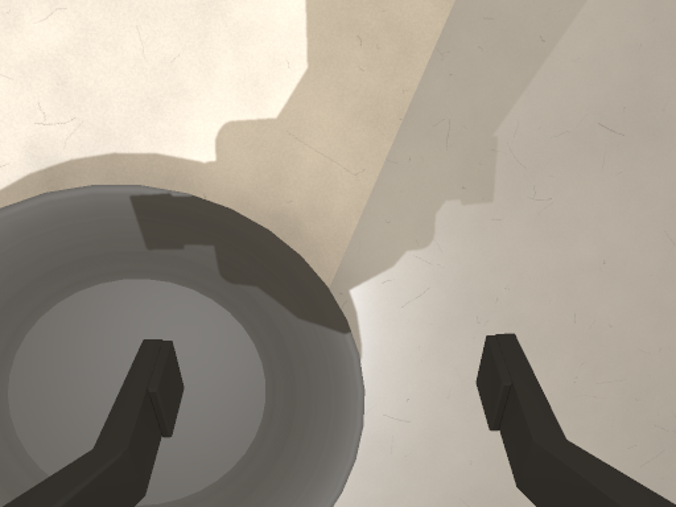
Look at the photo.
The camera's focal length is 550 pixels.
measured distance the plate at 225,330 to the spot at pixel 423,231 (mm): 90
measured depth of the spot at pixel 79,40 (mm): 191
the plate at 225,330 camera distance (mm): 219
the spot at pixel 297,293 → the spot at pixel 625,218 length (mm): 150
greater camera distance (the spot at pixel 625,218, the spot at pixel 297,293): spot at pixel 625,218
